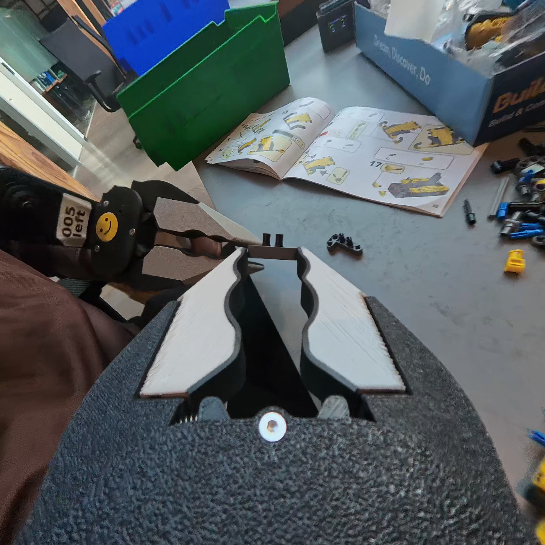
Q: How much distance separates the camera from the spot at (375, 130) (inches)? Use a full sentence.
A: From the lens, the spot at (375, 130) is about 11 inches away.
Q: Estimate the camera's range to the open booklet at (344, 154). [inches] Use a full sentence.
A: In camera coordinates, the open booklet at (344, 154) has a depth of 11 inches.
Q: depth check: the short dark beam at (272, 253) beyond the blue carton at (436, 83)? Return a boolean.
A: False
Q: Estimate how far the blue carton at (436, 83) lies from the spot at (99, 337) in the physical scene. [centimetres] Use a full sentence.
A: A straight line from the spot at (99, 337) to the blue carton at (436, 83) would be 44 centimetres long.
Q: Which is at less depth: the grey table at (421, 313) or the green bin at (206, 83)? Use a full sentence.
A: Of the grey table at (421, 313) and the green bin at (206, 83), nearest the camera position is the grey table.
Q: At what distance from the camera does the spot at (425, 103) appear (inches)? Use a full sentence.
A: The spot at (425, 103) lies at roughly 10 inches from the camera.
